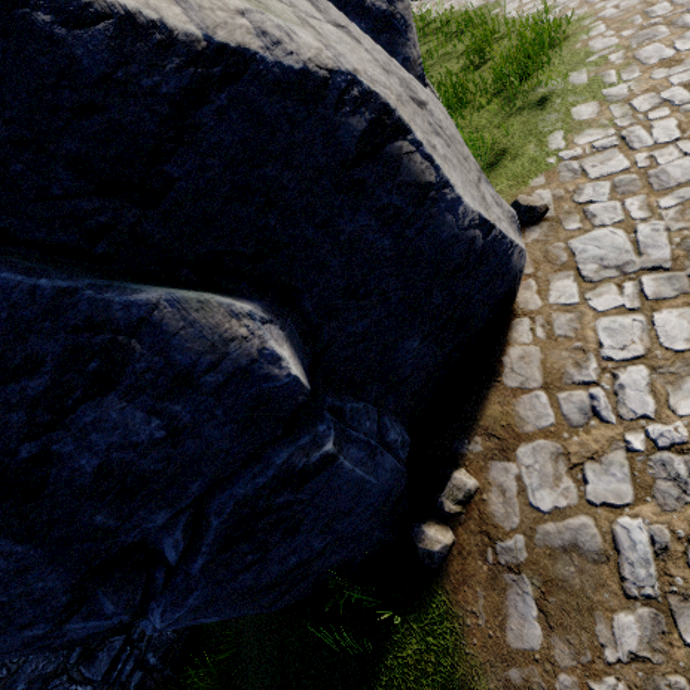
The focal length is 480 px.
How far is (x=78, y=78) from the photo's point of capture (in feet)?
4.91

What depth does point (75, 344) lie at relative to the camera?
170 centimetres

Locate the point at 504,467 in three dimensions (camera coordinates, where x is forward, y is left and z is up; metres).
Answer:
(3.15, -1.06, -0.80)

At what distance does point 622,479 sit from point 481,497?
845mm

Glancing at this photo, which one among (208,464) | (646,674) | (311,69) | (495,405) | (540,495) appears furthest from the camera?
(495,405)

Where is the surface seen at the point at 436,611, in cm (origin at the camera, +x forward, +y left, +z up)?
(304, -58, -165)

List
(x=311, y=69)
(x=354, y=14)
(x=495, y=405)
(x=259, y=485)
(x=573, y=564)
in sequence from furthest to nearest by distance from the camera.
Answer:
(x=354, y=14) → (x=495, y=405) → (x=573, y=564) → (x=259, y=485) → (x=311, y=69)

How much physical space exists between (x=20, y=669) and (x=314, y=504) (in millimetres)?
4407

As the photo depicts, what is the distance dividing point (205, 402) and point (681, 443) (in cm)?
268

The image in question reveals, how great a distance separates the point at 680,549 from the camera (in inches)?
100

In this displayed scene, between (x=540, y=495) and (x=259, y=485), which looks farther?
(x=540, y=495)

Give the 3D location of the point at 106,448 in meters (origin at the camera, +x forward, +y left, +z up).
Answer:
(1.84, 0.89, -0.38)

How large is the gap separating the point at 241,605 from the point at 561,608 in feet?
5.84

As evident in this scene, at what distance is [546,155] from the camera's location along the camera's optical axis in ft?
14.7

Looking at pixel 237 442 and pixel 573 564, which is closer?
pixel 237 442

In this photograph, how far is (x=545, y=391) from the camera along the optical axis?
3254mm

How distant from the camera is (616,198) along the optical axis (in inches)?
151

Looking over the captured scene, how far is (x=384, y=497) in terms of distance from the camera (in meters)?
2.83

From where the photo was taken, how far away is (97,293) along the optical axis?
1.69 metres

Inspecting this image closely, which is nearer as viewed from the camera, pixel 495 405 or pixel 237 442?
pixel 237 442

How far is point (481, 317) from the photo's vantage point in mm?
3292

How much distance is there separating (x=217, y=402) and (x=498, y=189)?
11.8 ft

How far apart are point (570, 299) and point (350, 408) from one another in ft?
6.59
